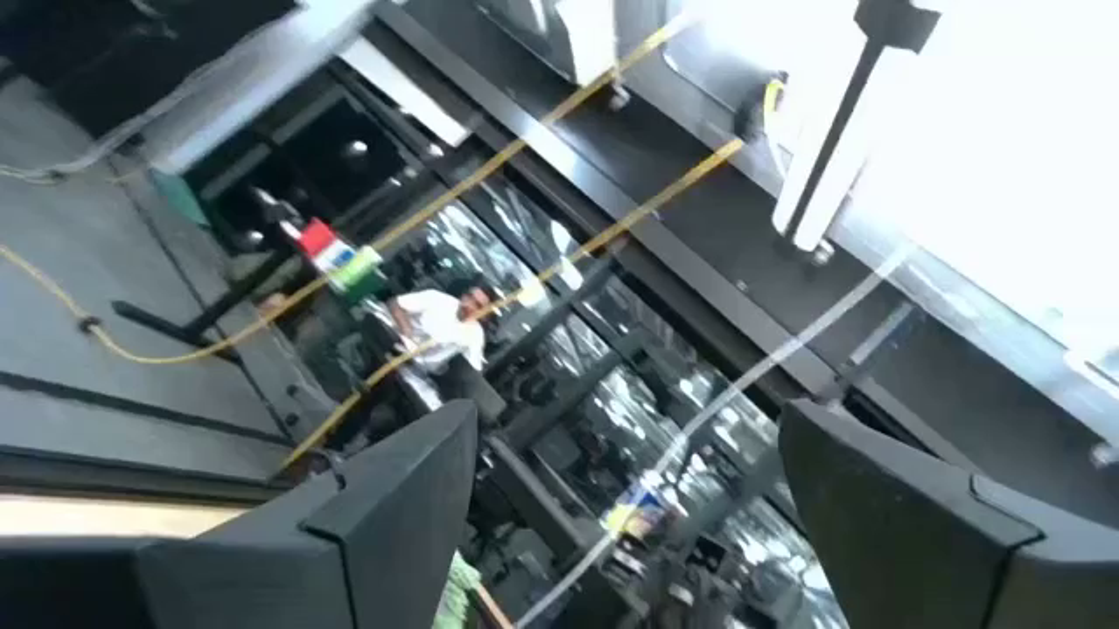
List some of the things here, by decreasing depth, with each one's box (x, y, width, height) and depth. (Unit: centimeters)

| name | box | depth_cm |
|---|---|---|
| white cable | [0, 12, 290, 173] | 363.7 |
| black metal stand | [484, 259, 131, 122] | 363.0 |
| black metal stand | [112, 250, 182, 113] | 298.2 |
| red box | [297, 218, 39, 41] | 238.3 |

